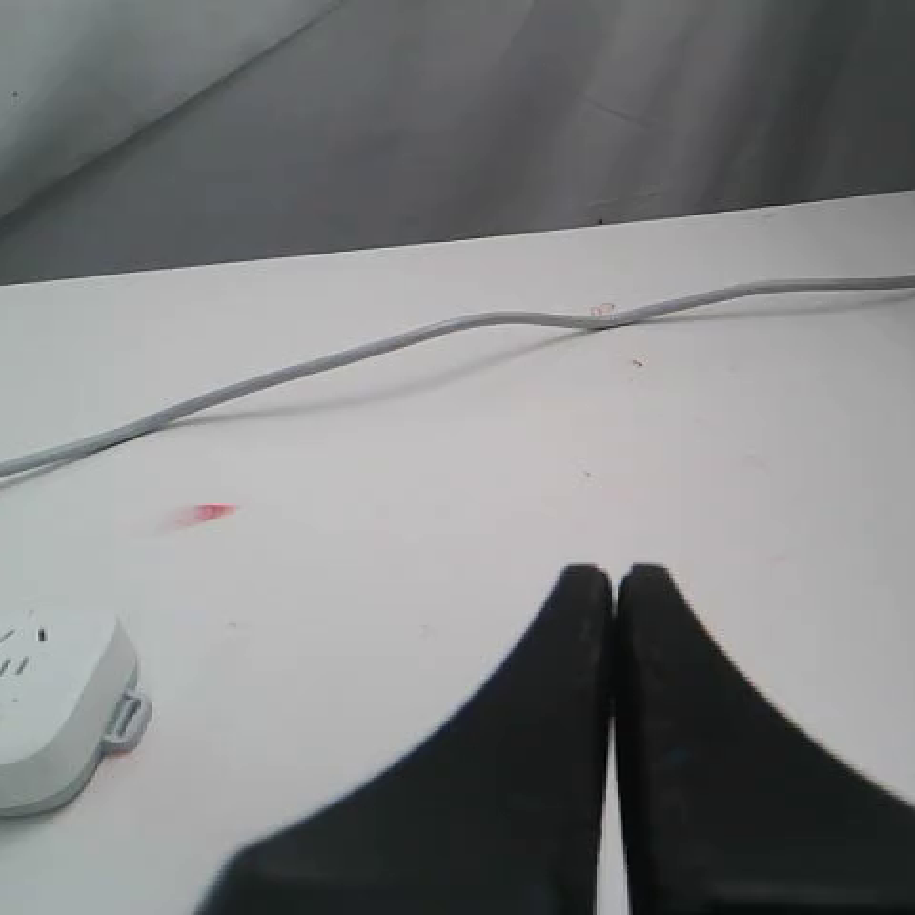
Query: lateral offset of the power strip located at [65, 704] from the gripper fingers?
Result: 16.9 cm left.
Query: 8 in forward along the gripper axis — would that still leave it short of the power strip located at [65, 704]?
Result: No.
